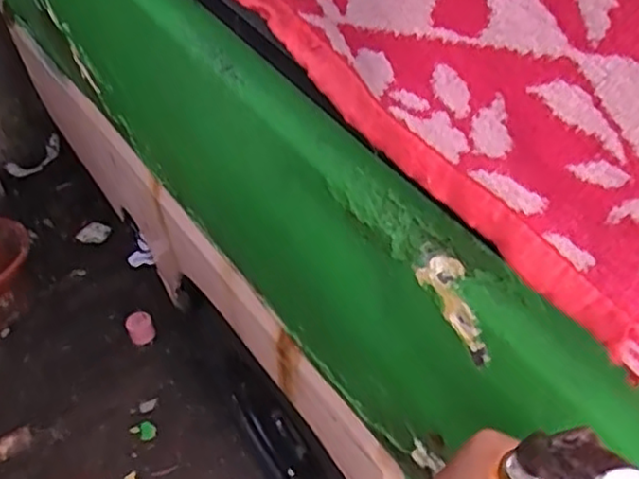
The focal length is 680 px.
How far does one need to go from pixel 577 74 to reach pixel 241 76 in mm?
306

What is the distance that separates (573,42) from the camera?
12.18 inches

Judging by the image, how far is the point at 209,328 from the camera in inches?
62.78

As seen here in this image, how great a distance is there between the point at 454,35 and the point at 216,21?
0.852 ft

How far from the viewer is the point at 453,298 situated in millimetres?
459

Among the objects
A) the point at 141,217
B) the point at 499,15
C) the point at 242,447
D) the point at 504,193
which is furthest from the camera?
the point at 242,447

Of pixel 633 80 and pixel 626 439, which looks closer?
pixel 633 80

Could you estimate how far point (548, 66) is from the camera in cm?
32.3

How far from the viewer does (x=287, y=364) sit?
804mm

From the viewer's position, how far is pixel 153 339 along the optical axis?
1.625 m

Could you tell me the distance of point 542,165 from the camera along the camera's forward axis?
1.141ft

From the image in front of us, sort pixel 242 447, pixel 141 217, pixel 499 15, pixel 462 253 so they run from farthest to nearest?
pixel 242 447 → pixel 141 217 → pixel 462 253 → pixel 499 15

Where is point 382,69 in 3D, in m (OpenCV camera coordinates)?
(0.037, -0.099, 0.399)

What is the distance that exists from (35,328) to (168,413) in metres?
0.425

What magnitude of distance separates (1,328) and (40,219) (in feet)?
1.075

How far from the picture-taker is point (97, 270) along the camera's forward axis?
5.760 feet

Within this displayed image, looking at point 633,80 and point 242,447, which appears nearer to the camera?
point 633,80

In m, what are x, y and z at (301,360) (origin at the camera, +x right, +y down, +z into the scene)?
(-0.021, 0.138, 0.780)

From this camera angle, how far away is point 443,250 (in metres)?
0.454

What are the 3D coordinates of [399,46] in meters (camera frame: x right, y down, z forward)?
(0.045, -0.108, 0.383)

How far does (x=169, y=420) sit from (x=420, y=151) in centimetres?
123.0

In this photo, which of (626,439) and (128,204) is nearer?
(626,439)

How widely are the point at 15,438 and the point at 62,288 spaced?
1.305 ft
